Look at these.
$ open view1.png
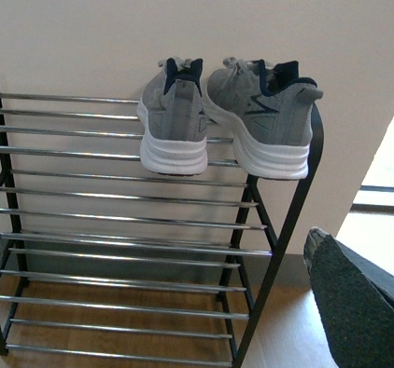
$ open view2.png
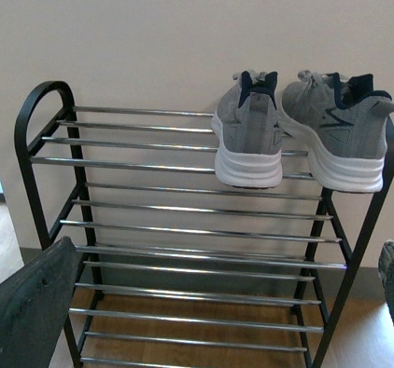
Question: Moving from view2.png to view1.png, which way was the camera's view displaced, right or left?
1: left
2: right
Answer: 2

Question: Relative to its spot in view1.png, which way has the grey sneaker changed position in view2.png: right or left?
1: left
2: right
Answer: 2

